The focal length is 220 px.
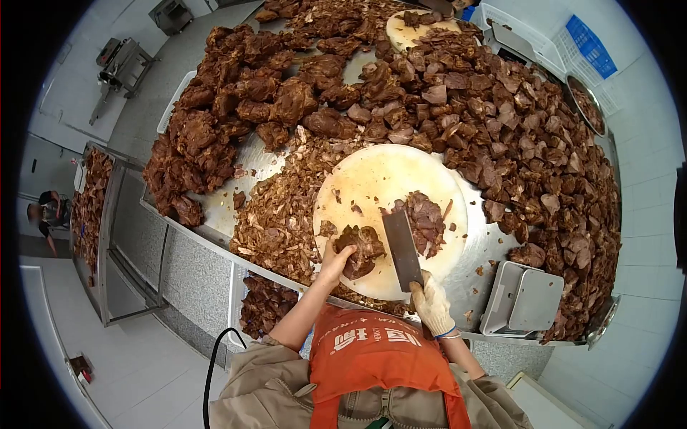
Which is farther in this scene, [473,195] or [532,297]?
[473,195]

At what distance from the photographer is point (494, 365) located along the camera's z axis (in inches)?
52.58

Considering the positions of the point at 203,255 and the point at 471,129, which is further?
the point at 203,255

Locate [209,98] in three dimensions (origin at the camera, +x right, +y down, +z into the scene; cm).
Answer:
(-42.6, -34.9, 47.3)

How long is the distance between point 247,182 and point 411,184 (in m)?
0.505

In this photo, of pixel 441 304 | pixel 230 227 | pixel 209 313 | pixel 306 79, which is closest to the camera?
pixel 441 304

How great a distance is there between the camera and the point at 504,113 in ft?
1.530

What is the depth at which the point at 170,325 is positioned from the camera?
1379 millimetres

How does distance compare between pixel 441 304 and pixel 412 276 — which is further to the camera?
pixel 412 276

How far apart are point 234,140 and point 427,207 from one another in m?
0.641

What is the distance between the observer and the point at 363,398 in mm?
199

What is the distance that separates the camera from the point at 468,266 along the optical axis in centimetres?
60.5

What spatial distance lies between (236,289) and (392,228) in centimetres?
100.4

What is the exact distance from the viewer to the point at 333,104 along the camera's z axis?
63.3cm

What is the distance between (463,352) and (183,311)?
2.107m

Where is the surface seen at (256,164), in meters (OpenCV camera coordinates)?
(-0.319, -0.172, 0.652)

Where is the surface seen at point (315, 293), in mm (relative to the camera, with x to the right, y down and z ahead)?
(-83, 155, 431)

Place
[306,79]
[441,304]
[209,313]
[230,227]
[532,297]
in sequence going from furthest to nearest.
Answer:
[209,313] > [230,227] > [306,79] > [532,297] > [441,304]

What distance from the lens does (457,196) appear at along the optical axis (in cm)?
59.4

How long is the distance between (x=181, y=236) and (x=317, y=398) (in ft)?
6.401

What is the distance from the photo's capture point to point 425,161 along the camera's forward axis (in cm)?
61.3

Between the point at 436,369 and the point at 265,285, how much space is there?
108.1 cm

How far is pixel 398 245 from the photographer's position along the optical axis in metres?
0.457
